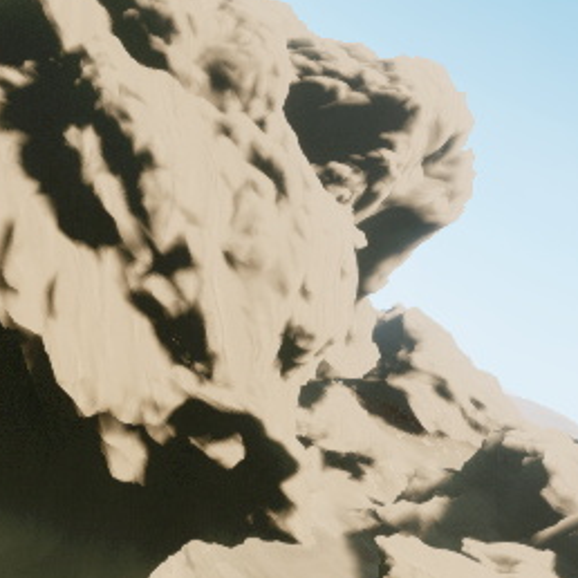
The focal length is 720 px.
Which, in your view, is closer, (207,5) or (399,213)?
(207,5)

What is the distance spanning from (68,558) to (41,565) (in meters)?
1.23

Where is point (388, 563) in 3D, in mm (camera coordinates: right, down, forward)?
(6512, 17602, 44214)

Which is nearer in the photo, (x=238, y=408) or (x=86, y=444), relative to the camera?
(x=86, y=444)

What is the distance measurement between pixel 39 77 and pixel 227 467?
25223 mm

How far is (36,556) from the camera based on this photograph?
3403 centimetres

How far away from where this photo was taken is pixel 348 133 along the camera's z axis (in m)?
64.7

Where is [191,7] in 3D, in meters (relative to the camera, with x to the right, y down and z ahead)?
(-6.35, -19.18, 52.01)

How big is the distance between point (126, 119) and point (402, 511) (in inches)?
2020

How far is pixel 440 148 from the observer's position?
252 ft

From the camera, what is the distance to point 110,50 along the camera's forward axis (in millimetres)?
46146

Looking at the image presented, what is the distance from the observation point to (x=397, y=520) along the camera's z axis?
7416 cm

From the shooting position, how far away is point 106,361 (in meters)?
35.6

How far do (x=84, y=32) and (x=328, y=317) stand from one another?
75.6 ft

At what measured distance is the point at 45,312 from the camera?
35.3m

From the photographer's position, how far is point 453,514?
73832 mm

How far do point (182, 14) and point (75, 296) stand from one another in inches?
944

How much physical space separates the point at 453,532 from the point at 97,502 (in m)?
45.6

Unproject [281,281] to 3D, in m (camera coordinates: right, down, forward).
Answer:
(-0.24, -0.36, 43.45)

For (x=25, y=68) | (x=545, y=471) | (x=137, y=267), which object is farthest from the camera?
(x=545, y=471)

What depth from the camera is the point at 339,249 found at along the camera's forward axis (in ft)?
165

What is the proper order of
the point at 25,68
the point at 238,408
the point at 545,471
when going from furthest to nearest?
the point at 545,471
the point at 25,68
the point at 238,408

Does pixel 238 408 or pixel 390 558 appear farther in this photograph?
pixel 390 558
